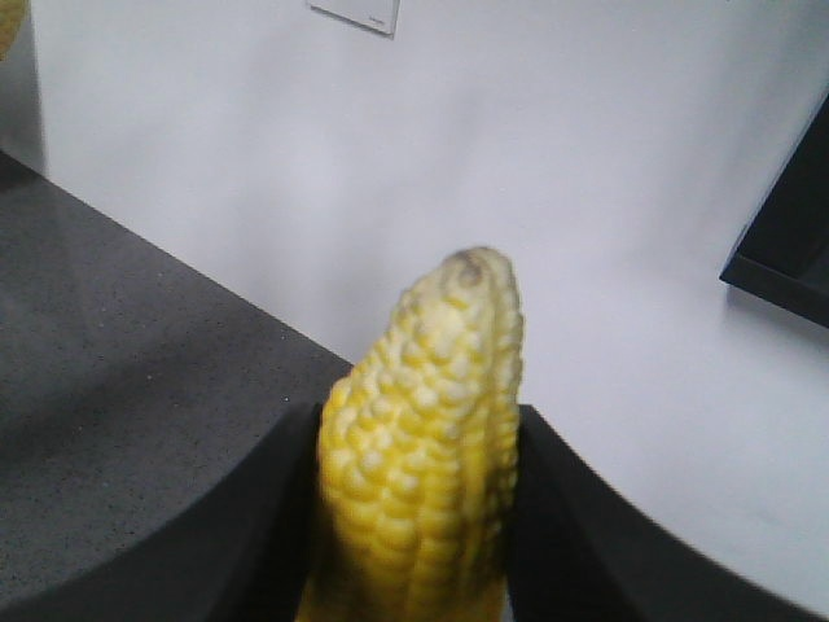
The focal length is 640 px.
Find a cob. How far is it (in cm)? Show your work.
Pixel: (419, 454)
Edge pixels: (322, 427), (516, 447)
Size in the image = sqrt((516 - 322)^2 + (447 - 427)^2) = 195 px
Real size ≈ 3.1 cm
Distance = focal length * real size / size in the image = 640 * 3.1 / 195 = 10.2 cm
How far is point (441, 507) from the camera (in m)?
0.094
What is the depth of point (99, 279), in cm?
76.8
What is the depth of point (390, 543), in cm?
9.4
